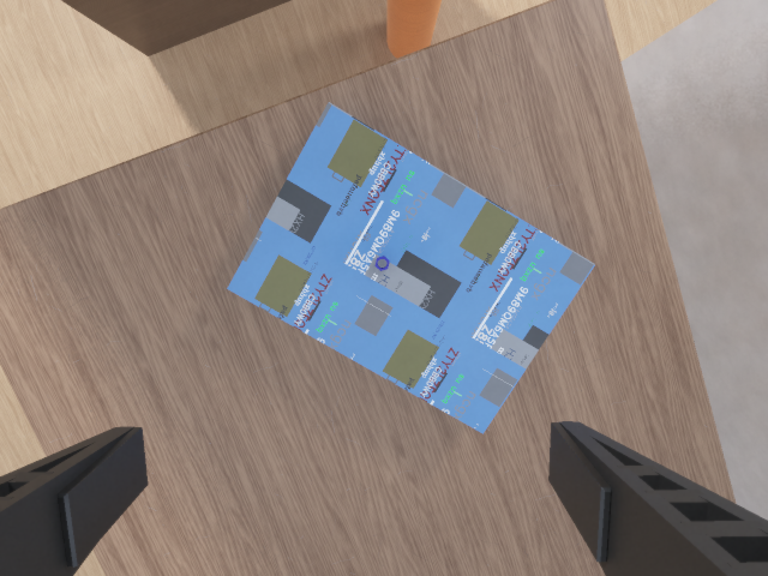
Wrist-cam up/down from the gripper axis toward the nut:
up
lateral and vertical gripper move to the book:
right: 45 mm; up: 1 mm
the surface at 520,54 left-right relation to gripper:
right
